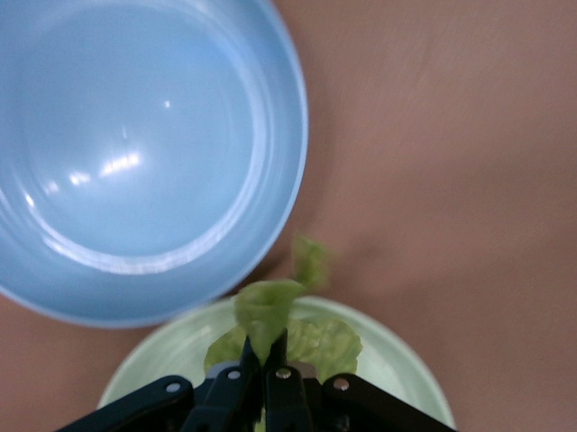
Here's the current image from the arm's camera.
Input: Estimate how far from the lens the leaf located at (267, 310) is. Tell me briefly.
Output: 148 mm, roughly.
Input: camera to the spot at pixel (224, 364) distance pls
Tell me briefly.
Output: It's roughly 136 mm from the lens.
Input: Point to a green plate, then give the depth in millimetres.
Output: (396, 369), 185 mm
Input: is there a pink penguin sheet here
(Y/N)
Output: N
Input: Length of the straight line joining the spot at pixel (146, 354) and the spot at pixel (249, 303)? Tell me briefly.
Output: Roughly 70 mm.
